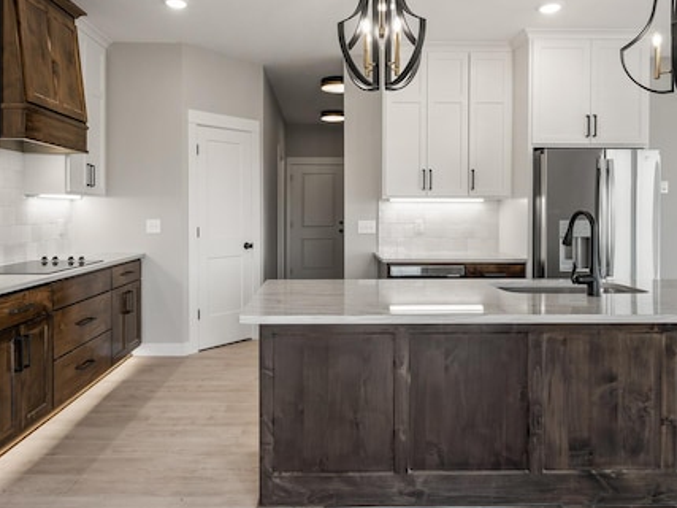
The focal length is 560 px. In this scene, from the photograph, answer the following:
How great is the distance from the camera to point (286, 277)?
818 cm

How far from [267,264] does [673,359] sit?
14.7ft

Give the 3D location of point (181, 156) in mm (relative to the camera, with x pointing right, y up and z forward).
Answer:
(-1333, 831, 4725)

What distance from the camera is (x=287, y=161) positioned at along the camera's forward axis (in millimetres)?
8405

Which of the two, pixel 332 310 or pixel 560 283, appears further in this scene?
pixel 560 283

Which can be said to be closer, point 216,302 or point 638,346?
point 638,346

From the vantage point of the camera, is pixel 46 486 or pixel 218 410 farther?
pixel 218 410

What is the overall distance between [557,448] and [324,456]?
0.94 metres

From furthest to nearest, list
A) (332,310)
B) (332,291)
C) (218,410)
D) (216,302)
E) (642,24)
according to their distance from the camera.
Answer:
1. (216,302)
2. (642,24)
3. (218,410)
4. (332,291)
5. (332,310)

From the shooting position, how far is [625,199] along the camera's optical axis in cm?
432

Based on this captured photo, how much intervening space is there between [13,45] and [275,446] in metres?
2.65

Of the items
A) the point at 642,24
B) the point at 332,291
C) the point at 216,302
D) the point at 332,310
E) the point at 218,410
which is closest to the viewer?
the point at 332,310

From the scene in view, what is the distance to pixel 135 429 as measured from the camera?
3230mm

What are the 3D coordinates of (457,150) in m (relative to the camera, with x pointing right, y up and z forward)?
(1.00, 0.88, 4.72)

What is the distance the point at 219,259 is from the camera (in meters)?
5.11

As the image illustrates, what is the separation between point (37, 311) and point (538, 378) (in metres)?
2.46

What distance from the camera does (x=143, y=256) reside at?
4756 millimetres

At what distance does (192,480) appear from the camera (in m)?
2.62

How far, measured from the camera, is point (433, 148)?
471 cm

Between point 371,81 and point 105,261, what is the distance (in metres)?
2.49

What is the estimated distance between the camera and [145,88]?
4.68 meters

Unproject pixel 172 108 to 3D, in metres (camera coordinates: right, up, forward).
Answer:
(-1.41, 1.23, 4.69)

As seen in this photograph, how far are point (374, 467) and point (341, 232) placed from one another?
6160mm
